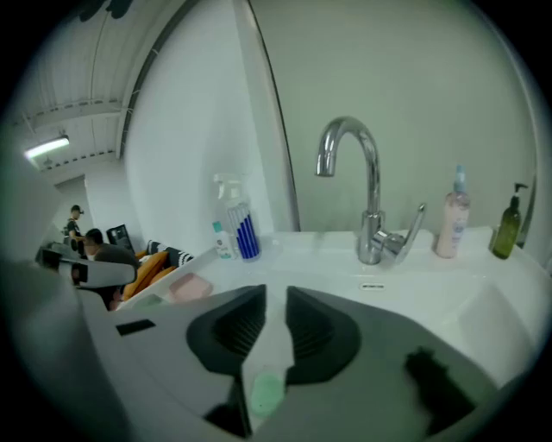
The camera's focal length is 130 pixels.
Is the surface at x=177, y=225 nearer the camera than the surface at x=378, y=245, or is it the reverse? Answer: The surface at x=378, y=245.
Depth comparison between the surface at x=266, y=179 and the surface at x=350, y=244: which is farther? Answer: The surface at x=266, y=179.
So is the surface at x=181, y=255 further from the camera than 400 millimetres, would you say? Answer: Yes.
